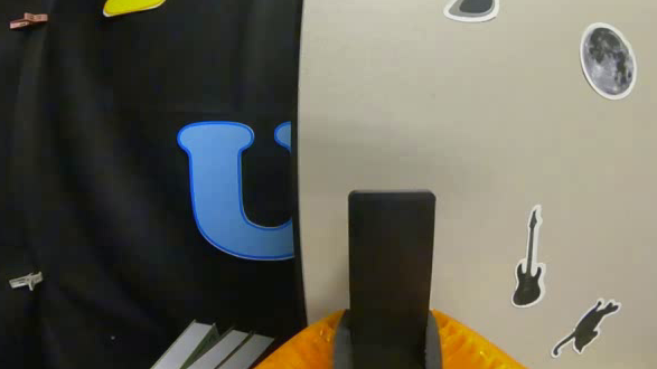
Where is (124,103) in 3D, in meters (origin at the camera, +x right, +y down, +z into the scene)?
(-0.419, -0.175, 0.644)

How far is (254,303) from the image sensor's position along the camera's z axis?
70.8 cm

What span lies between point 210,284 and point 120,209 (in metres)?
0.260

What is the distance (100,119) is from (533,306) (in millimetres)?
801

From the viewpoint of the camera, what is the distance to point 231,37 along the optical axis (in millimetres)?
598

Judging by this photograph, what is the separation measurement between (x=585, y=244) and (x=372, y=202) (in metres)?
0.139

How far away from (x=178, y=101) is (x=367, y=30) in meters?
0.579

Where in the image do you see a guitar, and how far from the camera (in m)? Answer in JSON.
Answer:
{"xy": [528, 267], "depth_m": 0.172}

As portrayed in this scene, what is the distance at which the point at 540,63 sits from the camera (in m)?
0.150

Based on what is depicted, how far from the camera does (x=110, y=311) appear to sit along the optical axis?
29.14 inches

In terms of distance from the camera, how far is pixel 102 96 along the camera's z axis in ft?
2.116

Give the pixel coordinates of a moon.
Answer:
(607, 62)

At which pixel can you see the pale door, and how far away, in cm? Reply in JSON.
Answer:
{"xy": [517, 115], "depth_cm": 15.6}

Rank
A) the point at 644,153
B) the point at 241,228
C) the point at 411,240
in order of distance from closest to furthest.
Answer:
the point at 411,240 < the point at 644,153 < the point at 241,228

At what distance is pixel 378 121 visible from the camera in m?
0.155

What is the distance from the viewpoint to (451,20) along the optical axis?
14.6cm

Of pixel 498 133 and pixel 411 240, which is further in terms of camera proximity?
pixel 498 133

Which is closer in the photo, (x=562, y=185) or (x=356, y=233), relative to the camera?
(x=356, y=233)

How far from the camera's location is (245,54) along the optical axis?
1.975ft

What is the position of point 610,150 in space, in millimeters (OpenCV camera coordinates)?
(154, -20, 158)
